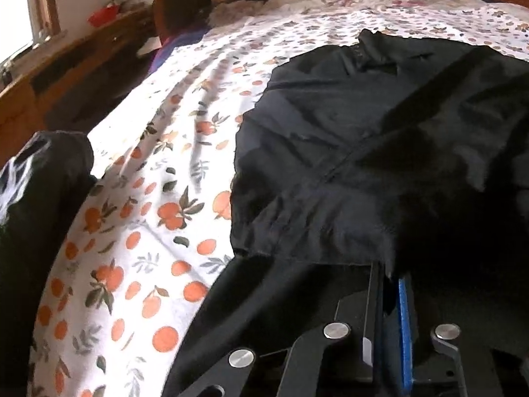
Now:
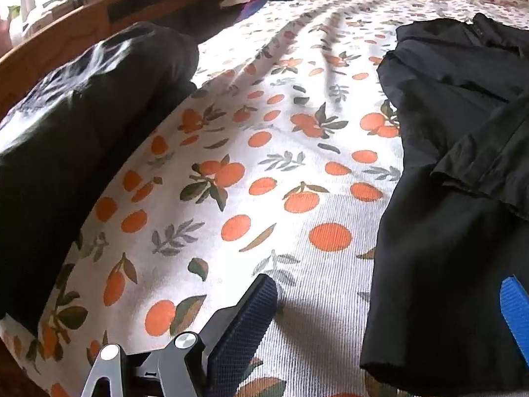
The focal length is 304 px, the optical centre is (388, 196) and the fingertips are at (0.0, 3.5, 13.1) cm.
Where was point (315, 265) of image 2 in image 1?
[155, 365]
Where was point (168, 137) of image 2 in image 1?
[76, 241]
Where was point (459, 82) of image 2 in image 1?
[304, 137]
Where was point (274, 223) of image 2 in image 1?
[136, 328]
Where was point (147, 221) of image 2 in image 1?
[68, 330]
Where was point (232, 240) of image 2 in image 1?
[116, 340]
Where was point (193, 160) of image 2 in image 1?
[92, 267]
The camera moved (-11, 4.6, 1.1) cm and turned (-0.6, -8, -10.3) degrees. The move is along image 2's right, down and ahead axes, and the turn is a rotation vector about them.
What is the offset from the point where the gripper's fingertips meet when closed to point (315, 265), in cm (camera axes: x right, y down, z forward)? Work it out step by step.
In image 1: (155, 365)
Lens distortion: too large to triangulate
Depth by eye ≈ 13.8 cm
Right of the camera ≈ -3.4 cm
Down from the camera ≈ 3.3 cm
Offset = (right, down, depth) − fingertips = (-3.4, 3.3, 13.8) − (0.0, 3.5, 13.1) = (-3.4, -0.2, 0.7) cm
If I closed now, would that point be between the fingertips? maybe
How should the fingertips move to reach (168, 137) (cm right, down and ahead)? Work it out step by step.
In image 1: (76, 241)
Lens distortion: too large to triangulate
Depth by eye ≈ 23.6 cm
Right of the camera ≈ -21.5 cm
Down from the camera ≈ -5.8 cm
Offset = (right, down, depth) − fingertips = (-21.5, -5.8, 23.6) − (0.0, 3.5, 13.1) = (-21.5, -9.3, 10.5) cm
If I closed now, would that point be between the fingertips? no
